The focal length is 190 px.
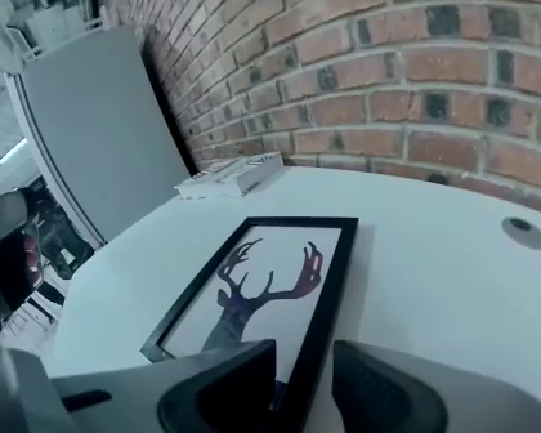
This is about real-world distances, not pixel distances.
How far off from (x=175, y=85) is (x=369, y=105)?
2.650 ft

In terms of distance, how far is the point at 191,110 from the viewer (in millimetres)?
738

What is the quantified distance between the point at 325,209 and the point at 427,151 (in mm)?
186

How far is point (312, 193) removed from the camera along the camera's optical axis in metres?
0.315

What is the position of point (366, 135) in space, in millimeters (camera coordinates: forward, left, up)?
(304, -161, 145)

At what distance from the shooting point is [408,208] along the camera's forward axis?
0.208 meters

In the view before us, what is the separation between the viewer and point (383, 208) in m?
0.225

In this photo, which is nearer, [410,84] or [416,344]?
[416,344]

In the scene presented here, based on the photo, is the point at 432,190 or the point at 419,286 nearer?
the point at 419,286

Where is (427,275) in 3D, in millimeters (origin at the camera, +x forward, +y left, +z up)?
(127, -133, -47)

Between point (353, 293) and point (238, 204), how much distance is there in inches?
10.80

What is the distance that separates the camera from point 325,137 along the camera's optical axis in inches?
14.65

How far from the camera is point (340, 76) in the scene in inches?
11.08

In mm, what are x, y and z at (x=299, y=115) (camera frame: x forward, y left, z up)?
(390, -56, 215)

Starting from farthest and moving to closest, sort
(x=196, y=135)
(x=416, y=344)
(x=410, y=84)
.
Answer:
(x=196, y=135) > (x=410, y=84) > (x=416, y=344)

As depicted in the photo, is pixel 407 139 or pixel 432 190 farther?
pixel 407 139

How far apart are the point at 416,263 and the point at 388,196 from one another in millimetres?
129

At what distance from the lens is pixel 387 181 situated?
0.920ft

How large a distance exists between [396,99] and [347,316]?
0.305 meters

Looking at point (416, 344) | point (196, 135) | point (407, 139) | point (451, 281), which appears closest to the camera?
point (416, 344)

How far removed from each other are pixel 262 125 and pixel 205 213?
27.2 cm

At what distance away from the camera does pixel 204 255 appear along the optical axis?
0.262 meters

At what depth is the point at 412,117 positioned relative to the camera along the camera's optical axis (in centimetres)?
22.9
